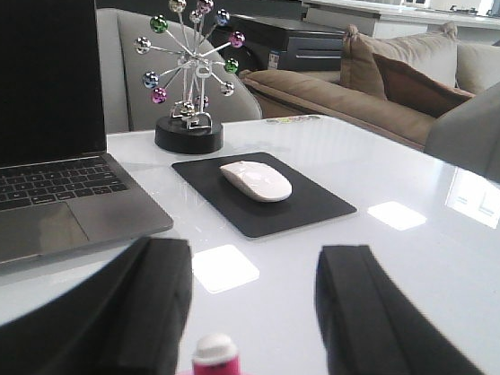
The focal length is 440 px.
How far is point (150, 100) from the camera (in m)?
0.866
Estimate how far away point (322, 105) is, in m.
1.471
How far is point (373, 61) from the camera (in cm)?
167.3
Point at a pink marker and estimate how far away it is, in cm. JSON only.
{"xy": [215, 359], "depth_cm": 17.9}
